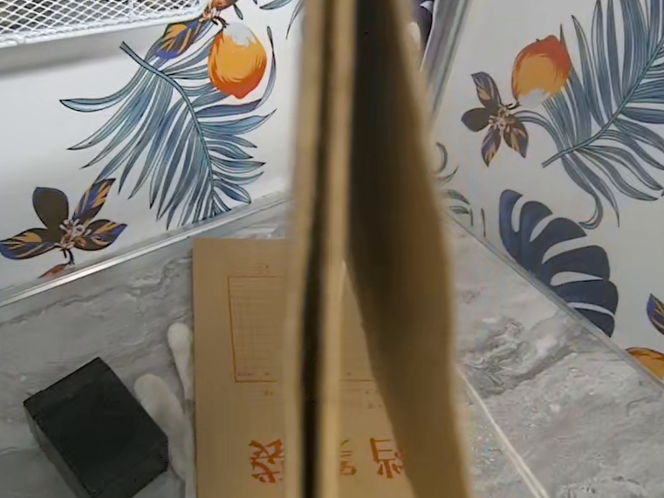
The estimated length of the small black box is 108 millimetres.
